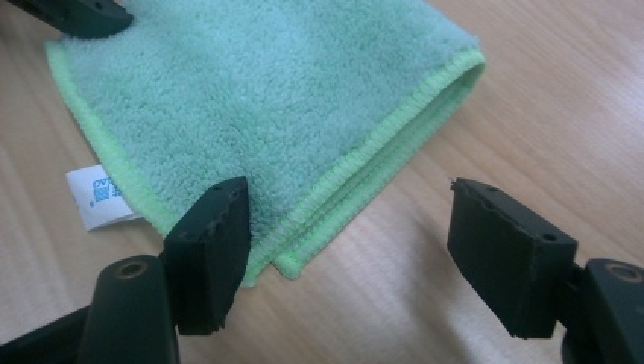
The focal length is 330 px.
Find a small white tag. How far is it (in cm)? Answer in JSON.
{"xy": [104, 208], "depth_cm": 10.8}
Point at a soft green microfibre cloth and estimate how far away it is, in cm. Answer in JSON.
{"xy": [292, 94], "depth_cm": 10.0}
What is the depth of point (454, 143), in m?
0.129
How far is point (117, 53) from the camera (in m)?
0.117
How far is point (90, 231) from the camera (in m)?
0.112
